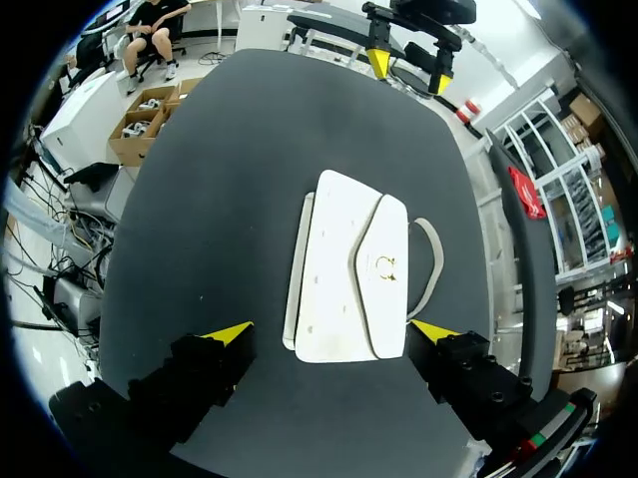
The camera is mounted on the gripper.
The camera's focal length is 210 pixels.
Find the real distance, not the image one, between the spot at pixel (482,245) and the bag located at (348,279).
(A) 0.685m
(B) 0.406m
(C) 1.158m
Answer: (B)
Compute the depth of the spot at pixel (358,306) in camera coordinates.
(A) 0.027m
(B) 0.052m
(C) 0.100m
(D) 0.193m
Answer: (D)
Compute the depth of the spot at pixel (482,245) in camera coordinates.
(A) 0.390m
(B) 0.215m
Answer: (A)
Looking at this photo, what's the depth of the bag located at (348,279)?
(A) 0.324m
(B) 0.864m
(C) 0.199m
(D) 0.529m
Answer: (C)
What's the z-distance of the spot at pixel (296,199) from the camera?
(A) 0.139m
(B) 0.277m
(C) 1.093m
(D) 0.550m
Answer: (B)
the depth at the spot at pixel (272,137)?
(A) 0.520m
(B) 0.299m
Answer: (B)
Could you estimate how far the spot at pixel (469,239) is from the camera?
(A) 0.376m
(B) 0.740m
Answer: (A)
